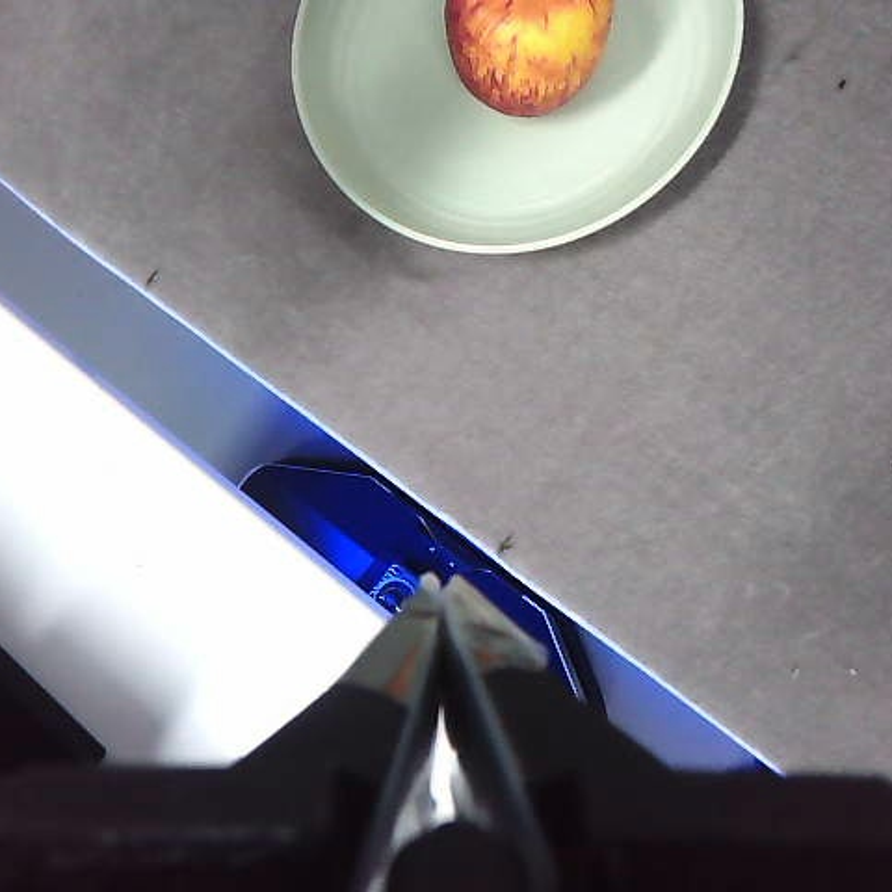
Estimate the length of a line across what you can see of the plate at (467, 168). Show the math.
True span: about 18.1 cm
Edges: (303, 126), (710, 126)
Span in the image = 710 - 303 = 407 px
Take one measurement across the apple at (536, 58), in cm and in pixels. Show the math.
True span: about 6.0 cm
Edges: (452, 58), (599, 58)
Span in the image = 599 - 452 = 147 px
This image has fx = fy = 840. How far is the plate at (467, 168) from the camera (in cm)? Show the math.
Depth = focal length * true span / span in the image = 840 * 18.1 / 407 = 37.4 cm
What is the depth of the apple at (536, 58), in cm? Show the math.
Depth = focal length * true span / span in the image = 840 * 6.0 / 147 = 34.3 cm
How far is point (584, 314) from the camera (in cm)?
37.6
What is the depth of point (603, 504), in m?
0.363
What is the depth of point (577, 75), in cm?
34.6
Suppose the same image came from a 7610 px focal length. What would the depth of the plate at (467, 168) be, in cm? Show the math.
Depth = focal length * true span / span in the image = 7610 * 18.1 / 407 = 338.4 cm
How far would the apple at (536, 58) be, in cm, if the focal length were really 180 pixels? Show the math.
Depth = focal length * true span / span in the image = 180 * 6.0 / 147 = 7.3 cm
